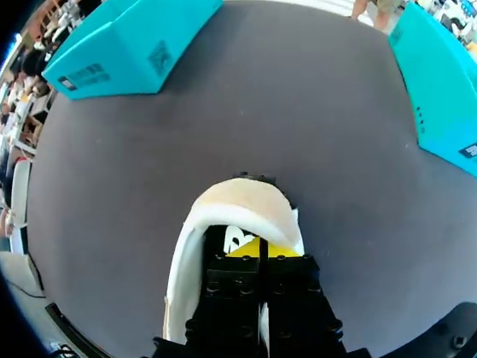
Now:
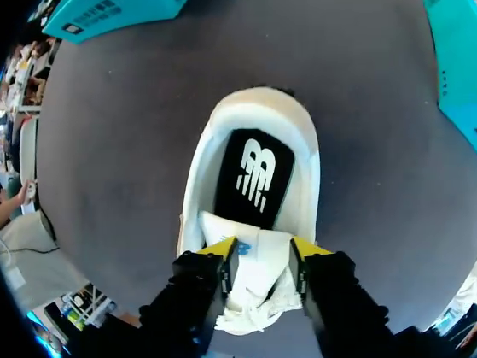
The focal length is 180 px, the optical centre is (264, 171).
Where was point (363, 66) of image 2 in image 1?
[339, 127]
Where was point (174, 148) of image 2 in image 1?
[160, 227]
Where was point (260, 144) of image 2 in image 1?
[242, 230]
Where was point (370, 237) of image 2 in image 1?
[371, 292]
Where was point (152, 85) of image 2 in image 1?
[137, 161]
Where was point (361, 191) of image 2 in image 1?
[354, 253]
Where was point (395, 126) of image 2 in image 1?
[379, 180]
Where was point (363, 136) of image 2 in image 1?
[348, 198]
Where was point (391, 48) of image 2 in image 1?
[364, 100]
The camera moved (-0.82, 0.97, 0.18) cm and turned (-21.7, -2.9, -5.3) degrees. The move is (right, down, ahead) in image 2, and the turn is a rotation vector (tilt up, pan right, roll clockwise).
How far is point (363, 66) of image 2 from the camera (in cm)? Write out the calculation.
Same point in image 1: (339, 127)
Lens distortion: too large to triangulate
Estimated depth ≈ 16.7 cm
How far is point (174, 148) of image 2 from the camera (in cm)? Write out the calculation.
Same point in image 1: (160, 227)
Lens distortion: too large to triangulate
Estimated depth ≈ 19.0 cm
